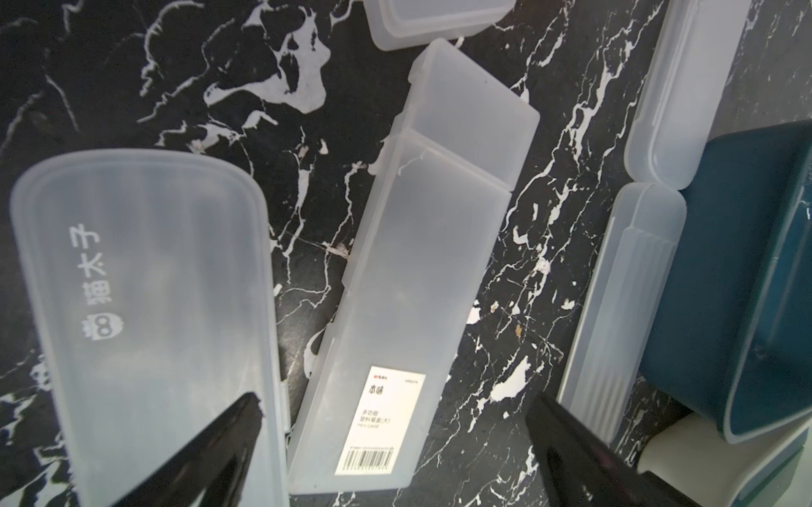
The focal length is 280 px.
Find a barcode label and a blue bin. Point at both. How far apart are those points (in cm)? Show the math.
Barcode label: pixel (365, 458), depth ≈ 14.4 cm
Blue bin: pixel (728, 349), depth ≈ 20.5 cm
Difference across the image ≈ 25.9 cm
Depth difference = 20.5 - 14.4 = 6.1 cm
Straight-line distance = √(difference across the image² + depth difference²) = √(25.9² + 6.1²) = 26.6 cm
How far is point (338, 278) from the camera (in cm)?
14.9
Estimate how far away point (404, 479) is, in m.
0.157
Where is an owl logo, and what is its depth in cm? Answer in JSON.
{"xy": [102, 326], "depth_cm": 10.3}
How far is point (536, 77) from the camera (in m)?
0.175
